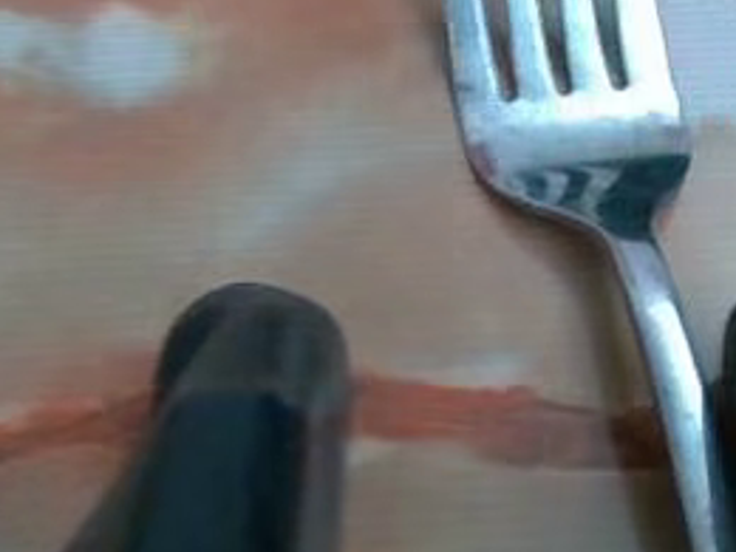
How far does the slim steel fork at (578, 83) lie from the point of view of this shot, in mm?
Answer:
128 mm
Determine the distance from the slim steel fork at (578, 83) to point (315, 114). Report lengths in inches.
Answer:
1.2 in
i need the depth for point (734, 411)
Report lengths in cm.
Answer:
10.3 cm
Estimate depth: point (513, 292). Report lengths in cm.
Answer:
11.6 cm
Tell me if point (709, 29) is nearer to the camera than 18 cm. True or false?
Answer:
true
